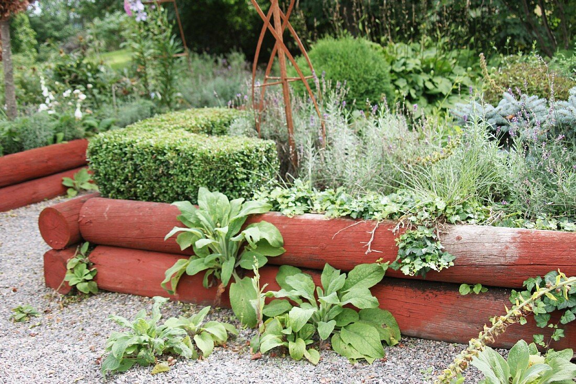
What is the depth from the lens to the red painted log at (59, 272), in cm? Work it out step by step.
Opposite edges: (69, 247), (63, 294)
Real size parallel to the image plane ≈ 34.5 cm
Size in the image = √((69 − 63)² + (294 − 247)²) = 47 px
Focal length ≈ 490 px
Distance = focal length × real size ÷ size in the image = 490 × 34.5 ÷ 47 = 359.7 cm
